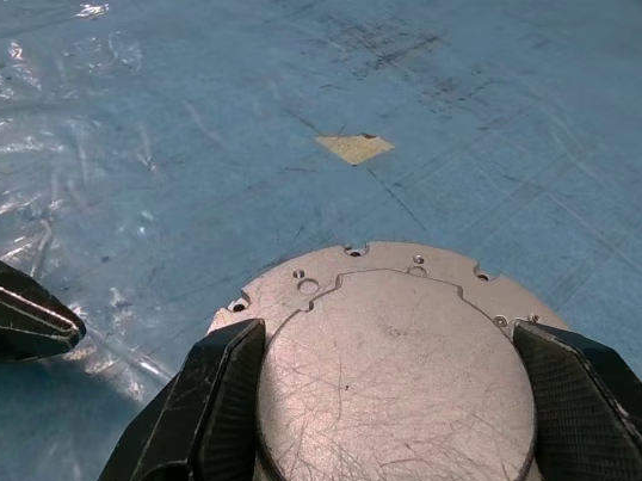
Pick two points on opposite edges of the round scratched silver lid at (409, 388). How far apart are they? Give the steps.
Actual size ≈ 5.5 cm
Endpoints: (262, 445), (513, 349)
Apparent size = √((513 − 262)² + (445 − 349)²) = 269 px
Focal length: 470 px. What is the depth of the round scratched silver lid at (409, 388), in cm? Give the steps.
Depth = focal length × actual size ÷ apparent size = 470 × 5.5 ÷ 269 = 9.6 cm
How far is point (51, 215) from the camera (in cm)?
18.7
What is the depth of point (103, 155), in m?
0.211
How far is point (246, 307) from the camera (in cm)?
11.4
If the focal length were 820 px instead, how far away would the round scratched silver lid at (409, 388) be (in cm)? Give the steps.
Depth = focal length × actual size ÷ apparent size = 820 × 5.5 ÷ 269 = 16.8 cm
